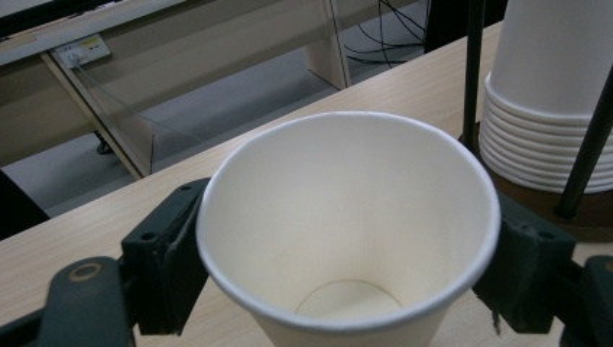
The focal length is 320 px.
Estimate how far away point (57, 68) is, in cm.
117.9
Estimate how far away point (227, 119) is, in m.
1.787
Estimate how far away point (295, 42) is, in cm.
146.4
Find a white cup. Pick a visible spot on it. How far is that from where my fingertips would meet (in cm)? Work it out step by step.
Where the fingertips would meet: at (333, 194), depth ≈ 11.4 cm
White cup: at (347, 227), depth ≈ 12.2 cm
Forward = object depth - fingertip depth = 12.2 - 11.4 = 0.8 cm
Right of the fingertips ≈ 0.6 cm
Down from the fingertips ≈ 1.3 cm
Total distance = sqrt(forward^2 + right^2 + down^2) = sqrt(0.8^2 + 0.6^2 + 1.3^2) = 1.6 cm
